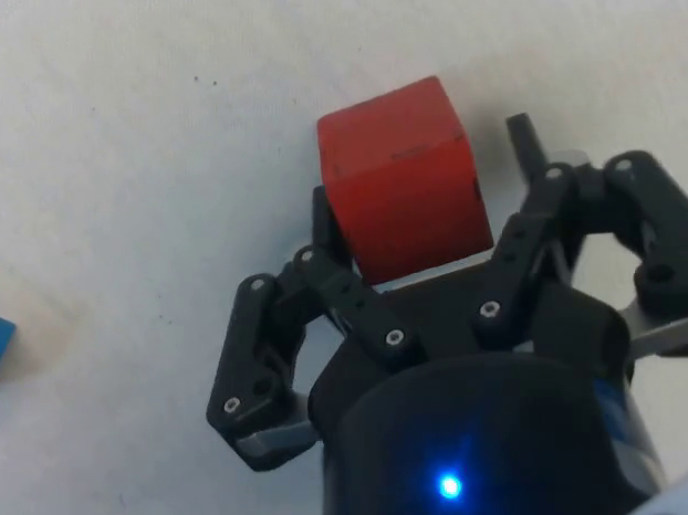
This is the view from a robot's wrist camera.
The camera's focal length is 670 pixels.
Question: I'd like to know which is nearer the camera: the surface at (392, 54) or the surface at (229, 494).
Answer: the surface at (392, 54)

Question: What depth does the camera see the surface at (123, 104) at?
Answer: about 250mm

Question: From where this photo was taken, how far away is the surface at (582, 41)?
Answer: about 249mm

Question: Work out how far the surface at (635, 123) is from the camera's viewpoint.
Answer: about 271mm

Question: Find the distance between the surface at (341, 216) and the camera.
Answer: about 221mm

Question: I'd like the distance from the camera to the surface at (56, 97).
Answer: about 247mm

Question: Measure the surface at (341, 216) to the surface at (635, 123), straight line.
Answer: about 133mm

